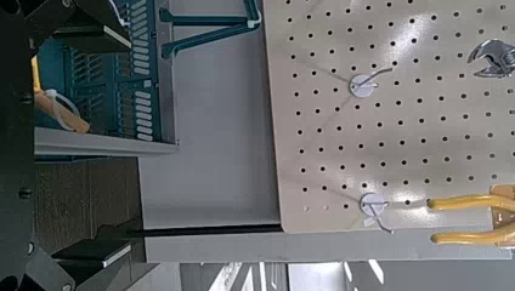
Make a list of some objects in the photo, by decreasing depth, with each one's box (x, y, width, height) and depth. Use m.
white pegboard hook: [350, 68, 44, 30]; 0.381 m
beige pegboard: [264, 0, 251, 233]; 0.380 m
white pegboard hook: [360, 193, 34, 41]; 0.380 m
teal plastic basket: [38, 0, 124, 142]; 0.324 m
orange-handled tool: [32, 57, 58, 76]; 0.280 m
yellow-handled pliers: [428, 194, 87, 51]; 0.278 m

